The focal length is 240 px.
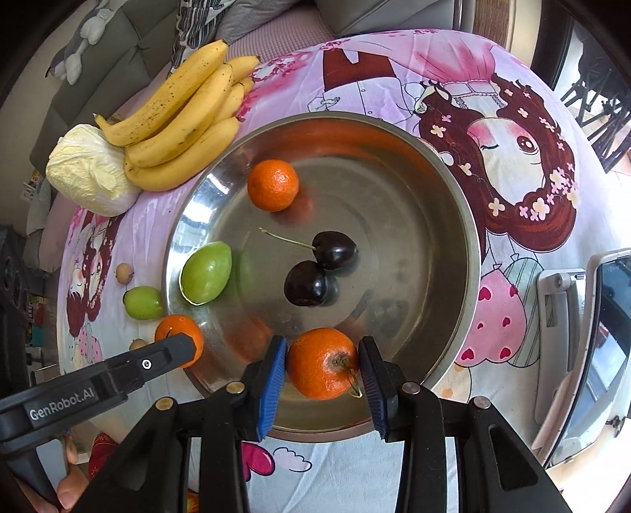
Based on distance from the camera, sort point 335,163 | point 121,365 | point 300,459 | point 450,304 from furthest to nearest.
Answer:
1. point 335,163
2. point 300,459
3. point 450,304
4. point 121,365

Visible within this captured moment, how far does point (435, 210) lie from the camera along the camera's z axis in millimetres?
136

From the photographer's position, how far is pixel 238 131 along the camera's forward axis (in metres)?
0.231

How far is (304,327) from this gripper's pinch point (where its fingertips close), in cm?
4.1

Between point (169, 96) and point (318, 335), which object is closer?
point (318, 335)

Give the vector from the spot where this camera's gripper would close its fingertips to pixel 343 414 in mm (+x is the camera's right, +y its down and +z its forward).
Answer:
(13, 46, 1)

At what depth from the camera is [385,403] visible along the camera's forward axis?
72 millimetres

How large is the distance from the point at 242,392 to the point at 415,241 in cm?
13.5

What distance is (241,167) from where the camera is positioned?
19.1 cm

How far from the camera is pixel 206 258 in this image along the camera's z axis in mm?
170

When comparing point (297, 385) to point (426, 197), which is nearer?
point (297, 385)

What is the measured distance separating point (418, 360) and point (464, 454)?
2.98 inches

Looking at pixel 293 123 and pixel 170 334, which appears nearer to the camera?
pixel 170 334

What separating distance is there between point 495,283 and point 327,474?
180 mm

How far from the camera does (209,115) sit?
0.196 meters

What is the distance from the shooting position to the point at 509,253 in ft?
0.417

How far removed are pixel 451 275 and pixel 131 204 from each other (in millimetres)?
405

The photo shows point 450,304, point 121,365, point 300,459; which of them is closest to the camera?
point 121,365

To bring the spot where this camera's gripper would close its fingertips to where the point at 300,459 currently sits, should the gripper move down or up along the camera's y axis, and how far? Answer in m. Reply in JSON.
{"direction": "down", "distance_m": 0.100}

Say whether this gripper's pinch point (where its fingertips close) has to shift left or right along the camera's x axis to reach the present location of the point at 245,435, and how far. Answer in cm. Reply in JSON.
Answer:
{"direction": "left", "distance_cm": 2.6}

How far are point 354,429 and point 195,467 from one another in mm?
180

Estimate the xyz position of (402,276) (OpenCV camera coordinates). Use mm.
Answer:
(54, -1, 153)

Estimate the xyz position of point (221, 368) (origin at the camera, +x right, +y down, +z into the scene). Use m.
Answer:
(-0.078, 0.071, 0.171)

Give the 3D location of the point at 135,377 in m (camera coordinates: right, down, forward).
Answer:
(-0.091, 0.049, 0.087)

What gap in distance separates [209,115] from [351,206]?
0.188m

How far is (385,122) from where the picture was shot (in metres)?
0.139

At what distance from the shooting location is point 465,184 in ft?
0.470
